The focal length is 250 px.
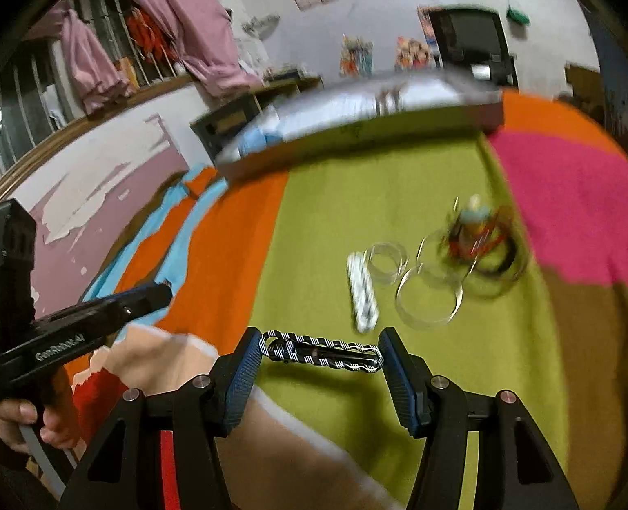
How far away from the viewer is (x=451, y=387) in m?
0.06

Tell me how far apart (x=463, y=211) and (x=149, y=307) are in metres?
0.23

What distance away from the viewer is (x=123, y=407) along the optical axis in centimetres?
4.5

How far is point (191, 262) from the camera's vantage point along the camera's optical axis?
309 millimetres

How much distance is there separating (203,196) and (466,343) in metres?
0.52

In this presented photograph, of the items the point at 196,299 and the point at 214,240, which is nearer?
the point at 196,299

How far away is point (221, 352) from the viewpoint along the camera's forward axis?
16.8 cm

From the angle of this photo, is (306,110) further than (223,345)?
Yes

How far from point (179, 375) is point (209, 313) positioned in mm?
63

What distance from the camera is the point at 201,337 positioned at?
193 millimetres

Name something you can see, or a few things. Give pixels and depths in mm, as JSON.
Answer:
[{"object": "white clip", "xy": [362, 298], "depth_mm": 155}, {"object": "black-and-white striped clip", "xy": [322, 353], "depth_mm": 102}]

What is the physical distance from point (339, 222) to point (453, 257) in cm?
9.3

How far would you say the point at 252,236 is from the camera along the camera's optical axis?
0.22m

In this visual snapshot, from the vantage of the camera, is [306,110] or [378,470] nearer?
[378,470]

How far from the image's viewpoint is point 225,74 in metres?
1.02

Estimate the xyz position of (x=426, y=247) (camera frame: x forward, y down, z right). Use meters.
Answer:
(0.171, -0.006, 0.082)

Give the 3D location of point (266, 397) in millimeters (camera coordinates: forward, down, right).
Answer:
(128, 83, -29)

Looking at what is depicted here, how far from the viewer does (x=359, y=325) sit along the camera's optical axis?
0.476ft
